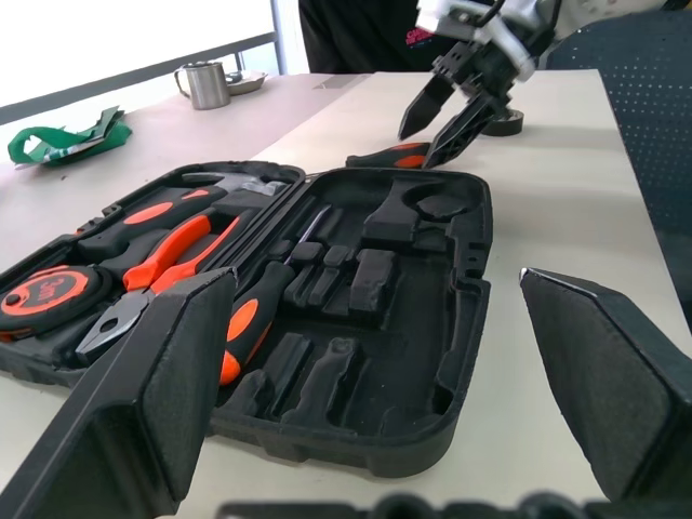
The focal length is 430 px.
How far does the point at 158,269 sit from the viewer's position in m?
0.255

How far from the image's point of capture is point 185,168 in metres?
0.391

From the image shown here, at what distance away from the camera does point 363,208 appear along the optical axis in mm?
332

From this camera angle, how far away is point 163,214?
31.0 cm

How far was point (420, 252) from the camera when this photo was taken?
0.894 ft

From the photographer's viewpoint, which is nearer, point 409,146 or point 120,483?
point 120,483

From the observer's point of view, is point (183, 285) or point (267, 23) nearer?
point (183, 285)

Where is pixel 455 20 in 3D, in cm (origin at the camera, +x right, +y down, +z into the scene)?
(8.3, -18.2, 31.5)

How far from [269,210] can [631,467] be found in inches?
10.53

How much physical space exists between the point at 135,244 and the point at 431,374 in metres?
0.211

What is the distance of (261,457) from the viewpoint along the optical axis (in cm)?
17.3

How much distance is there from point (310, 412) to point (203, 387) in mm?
96

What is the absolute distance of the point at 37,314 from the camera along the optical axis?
0.736ft

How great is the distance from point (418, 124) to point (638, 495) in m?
0.395

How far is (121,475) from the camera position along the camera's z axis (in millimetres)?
61

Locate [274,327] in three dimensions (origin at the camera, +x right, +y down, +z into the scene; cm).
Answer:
(-3.8, 3.5, 23.0)

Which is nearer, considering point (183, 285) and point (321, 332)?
point (183, 285)

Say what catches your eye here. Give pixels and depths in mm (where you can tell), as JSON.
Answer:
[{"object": "screwdriver", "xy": [391, 159], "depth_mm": 400}, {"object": "small black tape roll", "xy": [501, 122]}, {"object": "open case", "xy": [357, 357], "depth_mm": 198}]
